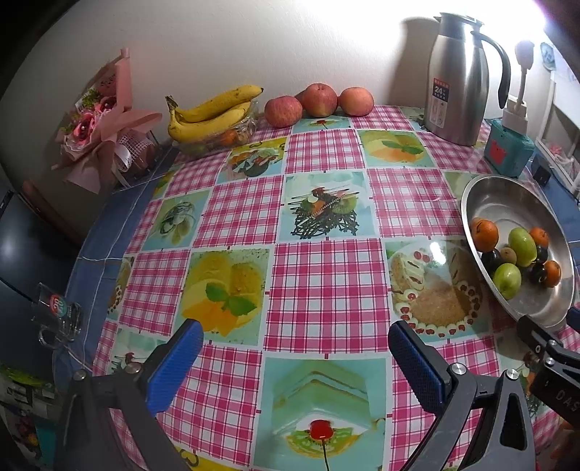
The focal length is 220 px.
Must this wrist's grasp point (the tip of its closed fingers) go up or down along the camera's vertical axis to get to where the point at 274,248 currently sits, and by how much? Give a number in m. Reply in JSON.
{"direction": "up", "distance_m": 0.043}

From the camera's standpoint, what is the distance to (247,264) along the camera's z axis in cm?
25.5

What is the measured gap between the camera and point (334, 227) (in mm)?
256

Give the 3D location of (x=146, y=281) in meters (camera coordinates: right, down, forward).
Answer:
(-0.219, 0.039, 0.276)

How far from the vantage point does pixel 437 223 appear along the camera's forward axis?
0.230 m

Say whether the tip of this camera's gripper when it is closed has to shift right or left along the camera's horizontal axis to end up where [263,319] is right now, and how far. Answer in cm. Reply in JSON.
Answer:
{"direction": "left", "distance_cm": 3.1}

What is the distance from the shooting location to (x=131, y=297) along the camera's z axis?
0.267 meters

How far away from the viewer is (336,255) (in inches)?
9.37

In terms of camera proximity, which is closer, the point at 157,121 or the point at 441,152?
the point at 441,152

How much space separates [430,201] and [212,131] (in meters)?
0.391

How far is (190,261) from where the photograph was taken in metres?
0.275

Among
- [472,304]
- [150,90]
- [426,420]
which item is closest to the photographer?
[426,420]

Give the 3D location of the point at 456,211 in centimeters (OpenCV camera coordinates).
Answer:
(21.4, -5.8, 23.2)

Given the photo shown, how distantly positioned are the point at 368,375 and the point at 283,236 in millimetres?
180

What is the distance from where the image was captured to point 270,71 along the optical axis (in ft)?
1.187

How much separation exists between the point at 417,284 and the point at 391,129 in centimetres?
30.8

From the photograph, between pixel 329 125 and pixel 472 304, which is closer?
pixel 472 304

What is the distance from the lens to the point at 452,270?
0.199 m

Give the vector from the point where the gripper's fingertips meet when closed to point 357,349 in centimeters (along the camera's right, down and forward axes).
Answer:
(5.8, 5.1, 5.4)

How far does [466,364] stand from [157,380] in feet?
0.787

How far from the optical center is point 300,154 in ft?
1.107

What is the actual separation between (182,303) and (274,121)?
369 mm

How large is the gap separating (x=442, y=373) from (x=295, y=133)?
16.91 inches

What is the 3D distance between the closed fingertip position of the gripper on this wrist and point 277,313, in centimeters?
9.2

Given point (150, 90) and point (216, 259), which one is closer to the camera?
point (216, 259)

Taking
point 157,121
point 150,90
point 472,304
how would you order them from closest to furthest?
point 472,304 → point 157,121 → point 150,90

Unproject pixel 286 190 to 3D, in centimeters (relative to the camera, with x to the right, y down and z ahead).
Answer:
(-1.0, -9.1, 30.4)
